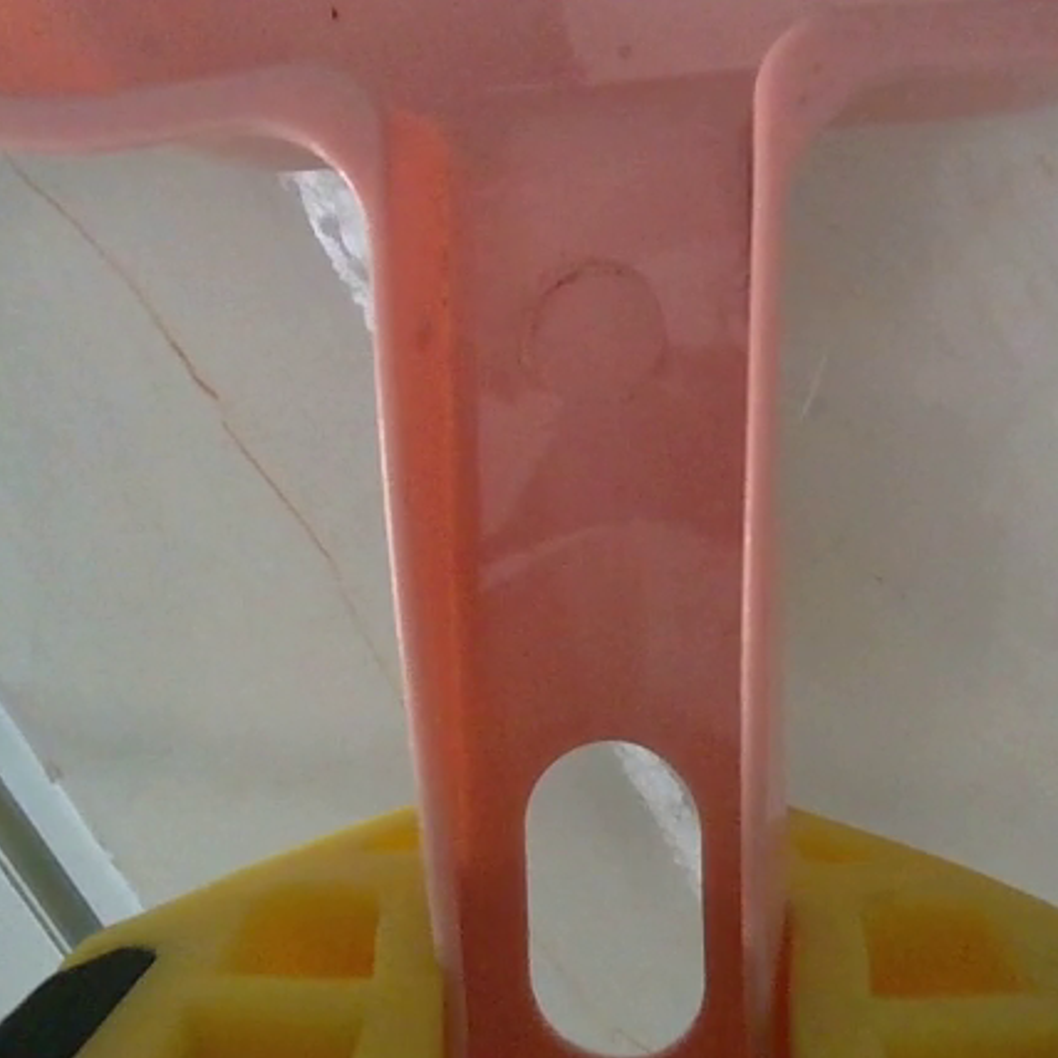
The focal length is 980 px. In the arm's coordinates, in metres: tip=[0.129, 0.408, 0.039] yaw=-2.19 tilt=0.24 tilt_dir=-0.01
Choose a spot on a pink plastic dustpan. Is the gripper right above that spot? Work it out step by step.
Pink plastic dustpan: at (405, 45)
Spot straight below the gripper: (621, 846)
Error right in the image ≈ -0.026 m
Error up in the image ≈ 0.076 m
Image right, in the arm's axes = (cos(yaw), sin(yaw)) = (cos(-2.19), sin(-2.19)) = (-0.580, -0.814)
Image up, in the arm's axes = (-sin(yaw), cos(yaw)) = (0.814, -0.580)
Move = error right * image right + error up * image up = -0.026 * (-0.580, -0.814) + 0.076 * (0.814, -0.580) = (0.077, -0.023) m
Target = tip + move = (0.129, 0.408) + (0.077, -0.023) = (0.206, 0.385) m
Distance to move = sqrt(0.077^2 + (-0.023)^2) = 0.080 m
Lined up (within 0.02 m)? 0.080 >= 0.02, so no
